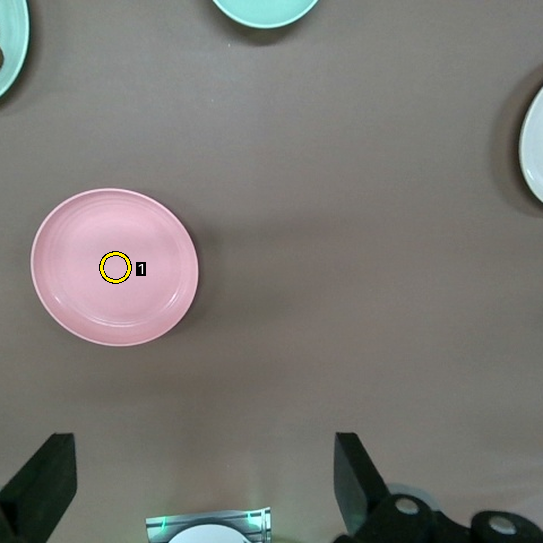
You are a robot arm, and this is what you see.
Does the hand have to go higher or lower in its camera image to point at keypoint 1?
up
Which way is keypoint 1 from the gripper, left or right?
left
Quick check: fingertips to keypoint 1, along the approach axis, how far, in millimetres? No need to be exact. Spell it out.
three hundred eighty-nine millimetres
